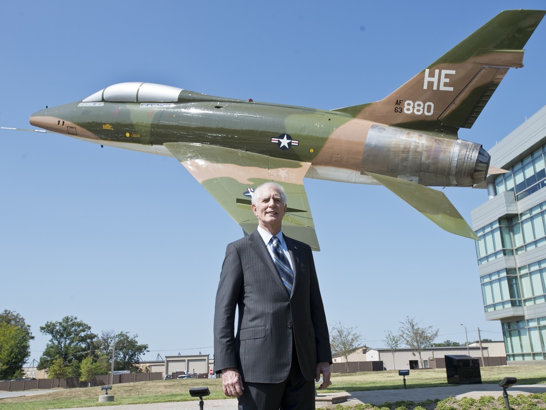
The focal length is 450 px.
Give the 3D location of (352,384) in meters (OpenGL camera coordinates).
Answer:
(2.97, -6.75, -17.06)

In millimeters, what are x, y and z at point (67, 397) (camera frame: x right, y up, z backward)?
(-8729, -8144, -19219)

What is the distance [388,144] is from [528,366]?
22.4 m

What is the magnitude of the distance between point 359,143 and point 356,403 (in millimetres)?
5787

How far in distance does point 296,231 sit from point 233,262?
4.86 meters

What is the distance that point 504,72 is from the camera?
10.5m

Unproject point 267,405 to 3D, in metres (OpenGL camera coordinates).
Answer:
(-0.04, -1.48, -3.37)

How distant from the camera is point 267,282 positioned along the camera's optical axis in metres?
3.61

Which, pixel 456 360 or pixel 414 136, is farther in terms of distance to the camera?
pixel 456 360

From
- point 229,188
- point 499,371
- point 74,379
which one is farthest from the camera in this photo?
point 74,379

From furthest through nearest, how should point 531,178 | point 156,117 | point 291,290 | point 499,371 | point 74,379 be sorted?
point 74,379, point 531,178, point 499,371, point 156,117, point 291,290

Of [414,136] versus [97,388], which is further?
[97,388]

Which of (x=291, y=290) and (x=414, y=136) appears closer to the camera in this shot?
(x=291, y=290)

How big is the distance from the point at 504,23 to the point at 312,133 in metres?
4.95

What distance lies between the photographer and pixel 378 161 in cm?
1047

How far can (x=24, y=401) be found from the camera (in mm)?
18597

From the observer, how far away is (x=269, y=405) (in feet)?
11.1

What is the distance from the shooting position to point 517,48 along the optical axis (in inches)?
402

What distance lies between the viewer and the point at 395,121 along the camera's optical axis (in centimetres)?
1114

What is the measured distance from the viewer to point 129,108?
12570 millimetres

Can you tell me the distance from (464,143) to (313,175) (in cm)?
355

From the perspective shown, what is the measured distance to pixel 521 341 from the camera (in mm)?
32062

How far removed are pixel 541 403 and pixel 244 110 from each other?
8.74 m
